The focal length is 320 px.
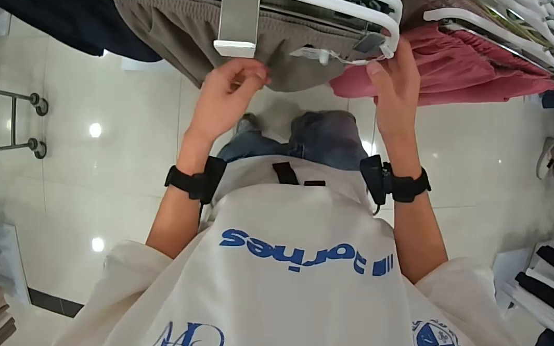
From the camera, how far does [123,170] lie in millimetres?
1492

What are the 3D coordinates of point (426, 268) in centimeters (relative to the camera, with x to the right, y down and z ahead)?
(20.7, 13.7, 39.9)

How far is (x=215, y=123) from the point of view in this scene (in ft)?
1.325

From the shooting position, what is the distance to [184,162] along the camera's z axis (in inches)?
16.03

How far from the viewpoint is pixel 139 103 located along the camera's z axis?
4.438ft

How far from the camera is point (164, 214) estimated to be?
40.4 centimetres

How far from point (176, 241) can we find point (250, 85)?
8.97 inches

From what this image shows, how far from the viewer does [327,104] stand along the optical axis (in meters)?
1.464

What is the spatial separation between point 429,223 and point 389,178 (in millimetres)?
86

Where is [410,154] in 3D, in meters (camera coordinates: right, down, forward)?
(0.171, -0.019, 0.386)

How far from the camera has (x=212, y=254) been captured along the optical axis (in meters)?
0.306

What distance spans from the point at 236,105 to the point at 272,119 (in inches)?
38.81

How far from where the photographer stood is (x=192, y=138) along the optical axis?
1.339 ft

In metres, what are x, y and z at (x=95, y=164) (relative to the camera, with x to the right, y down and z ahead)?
(-0.933, -0.019, 1.467)

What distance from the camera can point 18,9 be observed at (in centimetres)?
44.7
